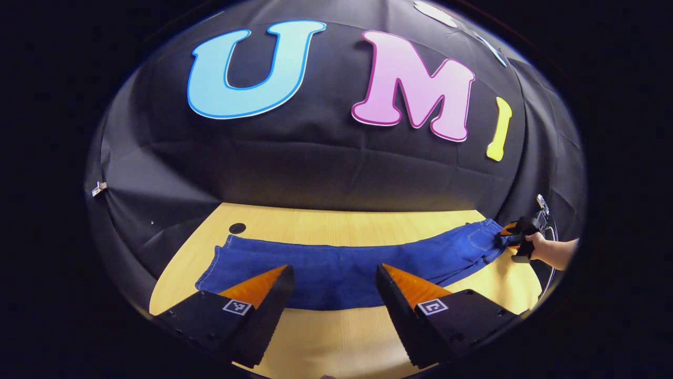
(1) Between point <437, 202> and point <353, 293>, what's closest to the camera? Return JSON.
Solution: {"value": "point <353, 293>"}
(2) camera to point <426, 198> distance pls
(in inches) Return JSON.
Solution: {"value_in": 19.9}
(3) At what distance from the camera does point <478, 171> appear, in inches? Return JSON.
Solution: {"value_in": 16.9}
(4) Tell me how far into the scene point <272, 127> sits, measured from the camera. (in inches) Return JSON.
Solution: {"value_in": 12.8}
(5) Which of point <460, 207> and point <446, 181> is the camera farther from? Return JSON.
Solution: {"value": "point <460, 207>"}
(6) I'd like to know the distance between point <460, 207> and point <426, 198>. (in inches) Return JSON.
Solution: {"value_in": 8.6}
